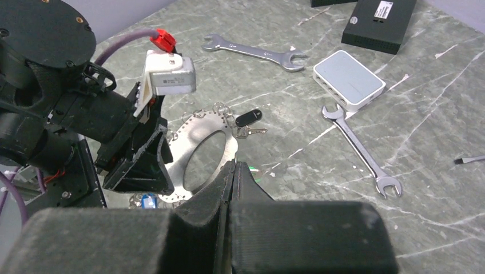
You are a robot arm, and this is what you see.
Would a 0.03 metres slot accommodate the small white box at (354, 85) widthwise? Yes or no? No
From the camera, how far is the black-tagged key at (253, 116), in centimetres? Approx. 43.0 centimetres
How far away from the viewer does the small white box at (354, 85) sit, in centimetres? Approx. 40.3 centimetres
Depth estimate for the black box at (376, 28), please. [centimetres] Approx. 44.5 centimetres
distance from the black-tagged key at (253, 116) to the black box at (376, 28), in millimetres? Approx. 276 millimetres
